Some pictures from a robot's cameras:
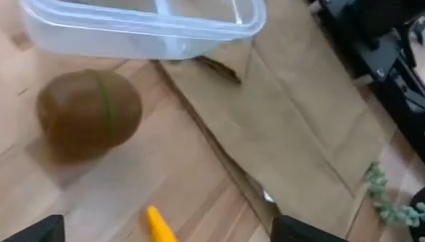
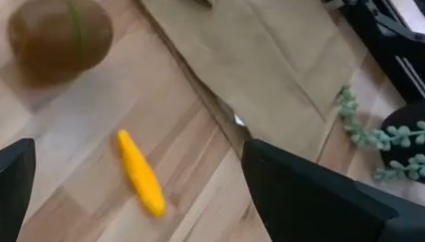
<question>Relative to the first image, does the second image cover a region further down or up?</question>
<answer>down</answer>
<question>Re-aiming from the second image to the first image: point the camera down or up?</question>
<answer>up</answer>
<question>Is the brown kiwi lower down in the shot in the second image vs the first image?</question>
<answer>no</answer>
